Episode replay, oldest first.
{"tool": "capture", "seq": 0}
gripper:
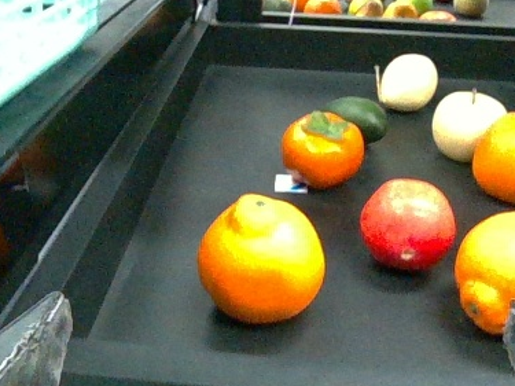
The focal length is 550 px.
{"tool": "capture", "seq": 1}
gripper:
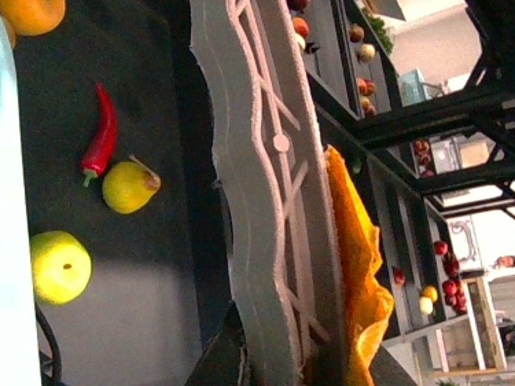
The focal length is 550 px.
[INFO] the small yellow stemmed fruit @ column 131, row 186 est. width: 66 millimeters
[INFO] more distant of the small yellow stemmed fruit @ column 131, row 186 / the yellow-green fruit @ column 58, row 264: The small yellow stemmed fruit
